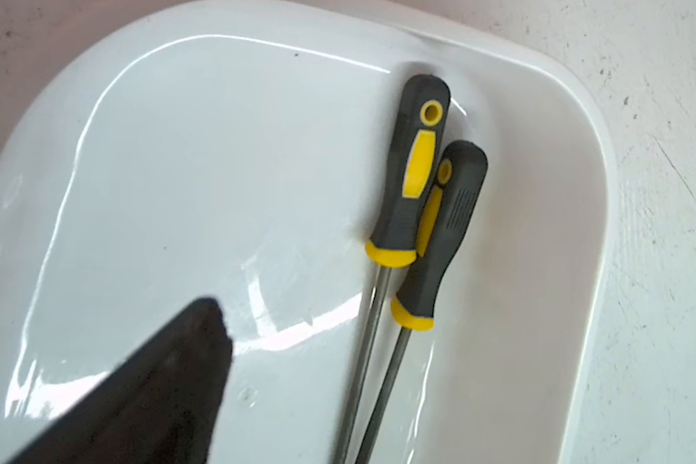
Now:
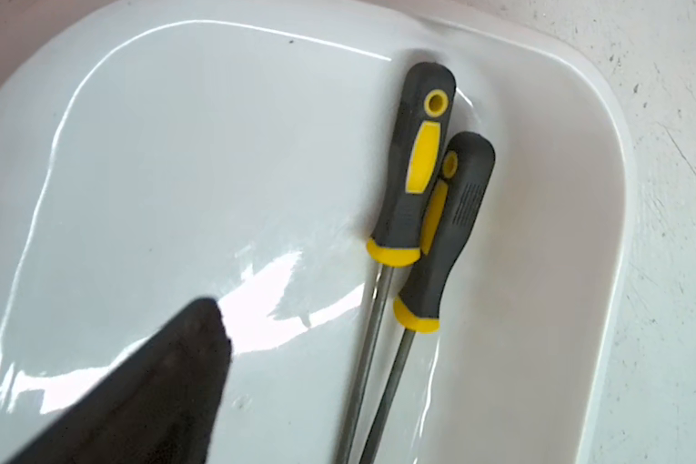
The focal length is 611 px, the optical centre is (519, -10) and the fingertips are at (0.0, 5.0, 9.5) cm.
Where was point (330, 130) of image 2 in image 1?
[332, 138]
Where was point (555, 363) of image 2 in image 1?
[542, 360]
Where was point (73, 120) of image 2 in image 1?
[96, 125]
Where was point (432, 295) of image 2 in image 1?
[427, 295]
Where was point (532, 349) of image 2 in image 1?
[521, 348]
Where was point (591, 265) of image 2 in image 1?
[576, 267]
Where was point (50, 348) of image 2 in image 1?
[70, 337]
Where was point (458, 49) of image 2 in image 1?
[452, 62]
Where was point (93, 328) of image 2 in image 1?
[107, 325]
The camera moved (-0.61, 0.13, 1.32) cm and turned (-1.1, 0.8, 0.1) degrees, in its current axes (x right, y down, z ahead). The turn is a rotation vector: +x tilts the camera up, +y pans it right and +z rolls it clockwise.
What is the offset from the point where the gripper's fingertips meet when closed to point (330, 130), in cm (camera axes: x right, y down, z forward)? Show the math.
Same point in image 1: (332, 138)
Lens distortion: small
With the camera's turn undone = (332, 138) rotated by (1.1, -0.8, -0.1) degrees = (324, 127)
Shift in x = 324 - 330 = -6 px, too small to triangulate
Depth ~ 19.5 cm
Right of the camera ~ -6.0 cm
Down from the camera ~ 4.2 cm
Offset = (right, down, depth) - fingertips = (-6.0, 4.2, 19.5) - (0.0, 5.0, 9.5) = (-6.0, -0.8, 10.0) cm
Is that point where the fingertips would close? no
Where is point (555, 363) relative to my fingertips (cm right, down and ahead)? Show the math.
Same point in image 1: (542, 360)
Lens distortion: small
With the camera's turn undone = (542, 360) rotated by (1.1, -0.8, -0.1) degrees = (534, 344)
Shift in x = 534 - 555 = -21 px
Pixels from centre = 534 - 519 = 15 px
Depth = (focal length * move right - pixels from centre * move ahead) / shift = (611 * (-0.61) - 15 * 1.32) / (-21) = (-372.71 - 19.8) / (-21) = -392.51 / (-21) = 18.7 cm
Right of the camera ~ 1.1 cm
Down from the camera ~ 10.7 cm
Offset = (right, down, depth) - fingertips = (1.1, 10.7, 18.7) - (0.0, 5.0, 9.5) = (1.1, 5.7, 9.2) cm
Is that point where the fingertips would close? no
